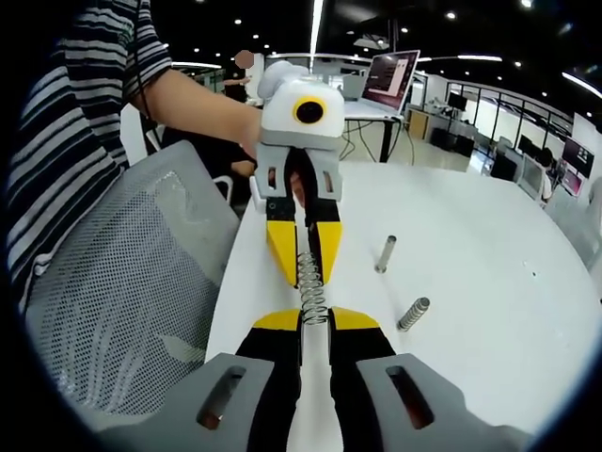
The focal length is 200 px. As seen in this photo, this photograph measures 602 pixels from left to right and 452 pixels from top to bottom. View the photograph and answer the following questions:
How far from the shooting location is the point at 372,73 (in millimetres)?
642

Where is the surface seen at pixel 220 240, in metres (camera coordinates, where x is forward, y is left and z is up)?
(0.291, 0.139, -0.028)

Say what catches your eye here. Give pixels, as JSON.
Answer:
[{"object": "grey mesh chair", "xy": [113, 283]}]

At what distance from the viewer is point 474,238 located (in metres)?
0.303

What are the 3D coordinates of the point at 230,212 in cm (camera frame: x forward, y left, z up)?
(32.9, 13.6, 1.9)

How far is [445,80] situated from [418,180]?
594.6 cm

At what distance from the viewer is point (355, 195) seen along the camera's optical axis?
0.418 metres

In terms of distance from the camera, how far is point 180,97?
0.662ft

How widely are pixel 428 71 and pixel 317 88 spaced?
629.5 cm

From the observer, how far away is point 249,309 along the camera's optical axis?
0.689ft

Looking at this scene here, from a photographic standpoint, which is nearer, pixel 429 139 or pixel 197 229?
pixel 197 229

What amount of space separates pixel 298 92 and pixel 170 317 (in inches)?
10.26

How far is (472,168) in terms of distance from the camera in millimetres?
2990

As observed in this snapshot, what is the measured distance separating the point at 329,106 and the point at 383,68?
71.1 centimetres

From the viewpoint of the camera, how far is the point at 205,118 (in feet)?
0.724

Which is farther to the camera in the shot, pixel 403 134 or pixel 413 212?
pixel 403 134

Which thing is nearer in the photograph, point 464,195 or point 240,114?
point 240,114

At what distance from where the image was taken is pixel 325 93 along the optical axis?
138mm
